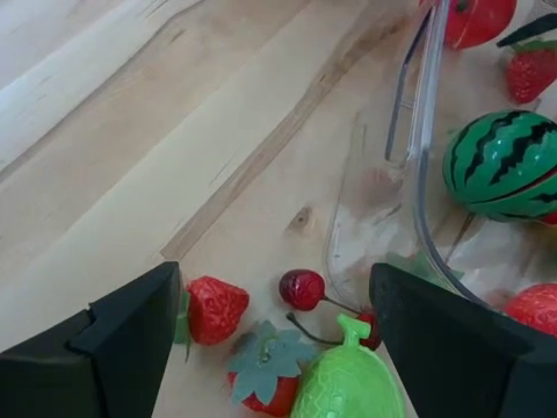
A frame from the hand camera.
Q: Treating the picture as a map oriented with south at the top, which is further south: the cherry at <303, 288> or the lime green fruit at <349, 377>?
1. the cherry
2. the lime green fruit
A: 1
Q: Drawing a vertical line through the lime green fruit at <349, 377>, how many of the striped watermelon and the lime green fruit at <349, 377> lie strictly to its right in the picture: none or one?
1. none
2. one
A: 2
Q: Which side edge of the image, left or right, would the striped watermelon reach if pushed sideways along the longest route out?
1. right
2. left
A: 2
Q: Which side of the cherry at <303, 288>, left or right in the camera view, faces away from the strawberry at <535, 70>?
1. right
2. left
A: 2
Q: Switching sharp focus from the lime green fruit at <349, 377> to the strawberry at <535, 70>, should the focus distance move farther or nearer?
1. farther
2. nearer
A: 1
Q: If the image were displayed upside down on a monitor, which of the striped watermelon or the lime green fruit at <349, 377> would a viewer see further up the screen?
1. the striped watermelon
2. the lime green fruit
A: 2
